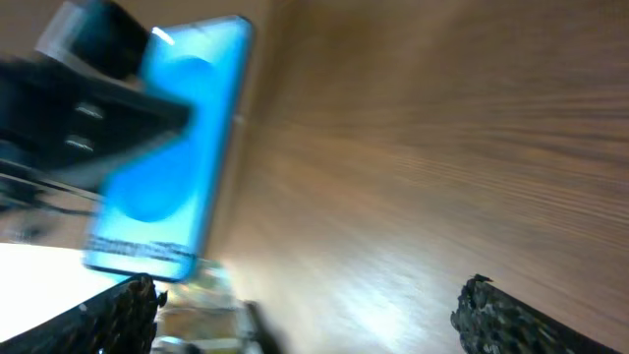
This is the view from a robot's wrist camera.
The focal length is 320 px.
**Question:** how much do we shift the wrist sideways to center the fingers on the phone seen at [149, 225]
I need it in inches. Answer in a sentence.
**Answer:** I need to move sideways to line up with the phone seen at [149, 225], and the move is 3.4 in to the left.

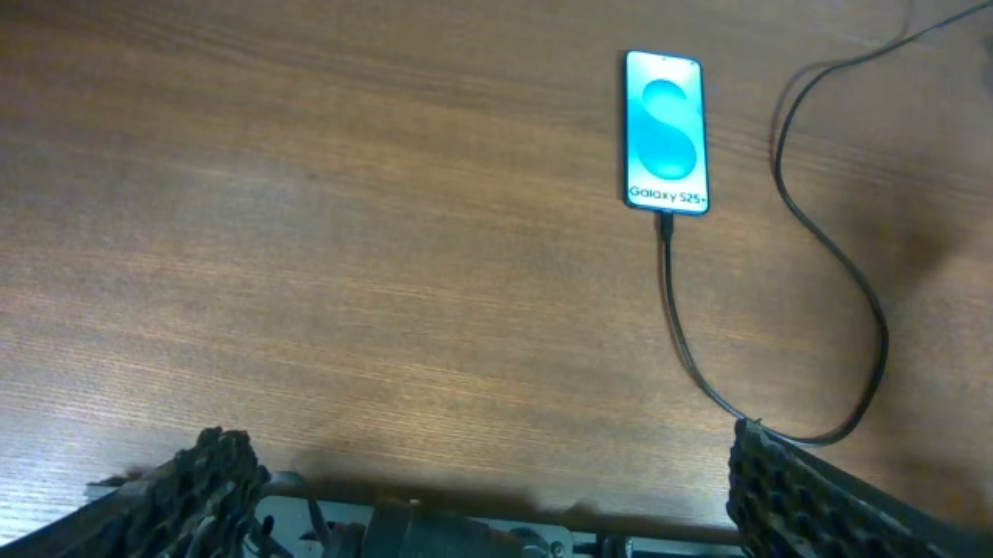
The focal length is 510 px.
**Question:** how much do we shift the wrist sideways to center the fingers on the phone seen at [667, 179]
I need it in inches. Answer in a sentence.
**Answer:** I need to move sideways to line up with the phone seen at [667, 179], and the move is 5.8 in to the right.

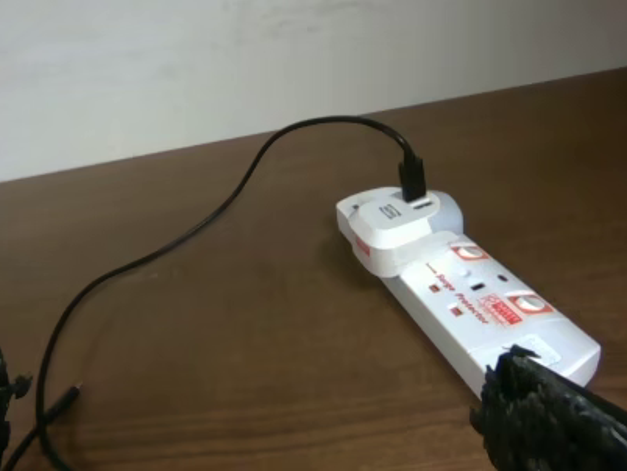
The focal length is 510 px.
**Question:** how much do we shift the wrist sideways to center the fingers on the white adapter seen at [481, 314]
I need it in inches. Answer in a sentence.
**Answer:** I need to move sideways to line up with the white adapter seen at [481, 314], and the move is 5.0 in to the right.

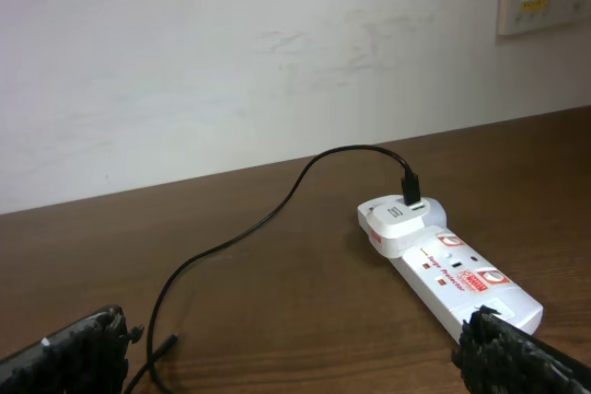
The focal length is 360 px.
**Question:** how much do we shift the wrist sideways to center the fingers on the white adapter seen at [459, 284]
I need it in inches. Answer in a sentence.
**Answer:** I need to move sideways to line up with the white adapter seen at [459, 284], and the move is 5.0 in to the right.

